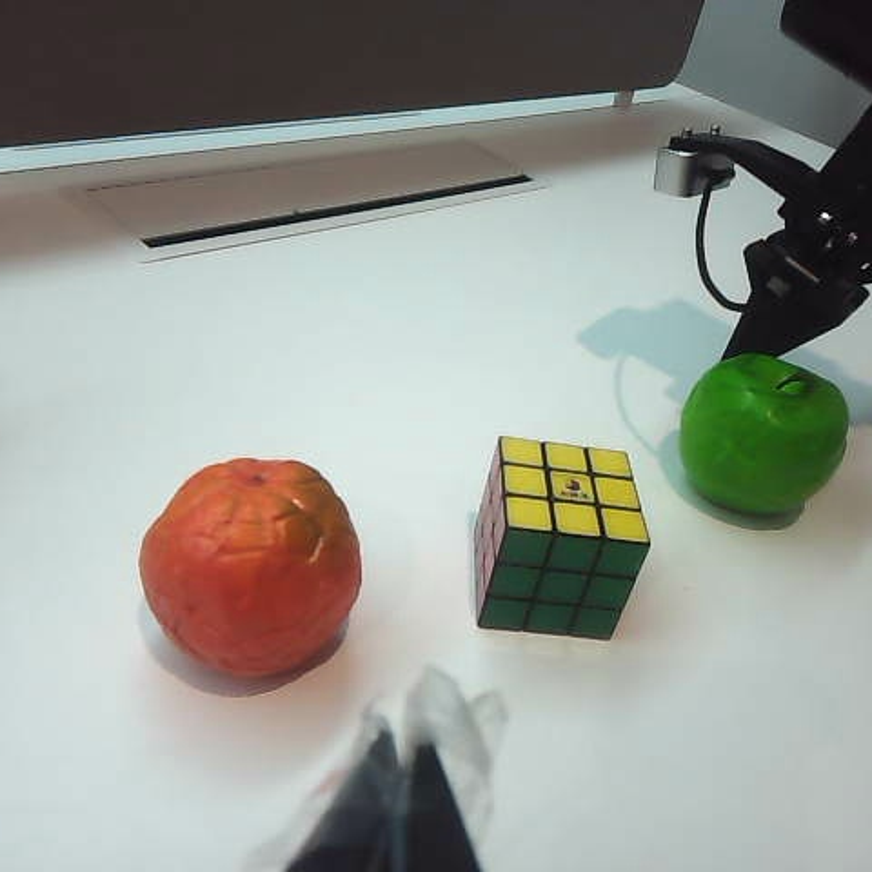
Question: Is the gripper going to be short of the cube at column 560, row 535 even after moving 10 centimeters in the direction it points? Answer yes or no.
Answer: Yes.

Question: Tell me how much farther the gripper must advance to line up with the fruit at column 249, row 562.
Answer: Approximately 144 millimeters.

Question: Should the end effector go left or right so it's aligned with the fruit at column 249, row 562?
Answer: Left.

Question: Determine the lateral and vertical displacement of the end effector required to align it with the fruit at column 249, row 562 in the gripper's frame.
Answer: 65 millimeters to the left and 82 millimeters down.

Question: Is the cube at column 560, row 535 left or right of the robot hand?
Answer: Right.

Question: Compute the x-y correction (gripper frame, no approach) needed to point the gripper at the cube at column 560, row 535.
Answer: 37 millimeters to the right and 102 millimeters down.

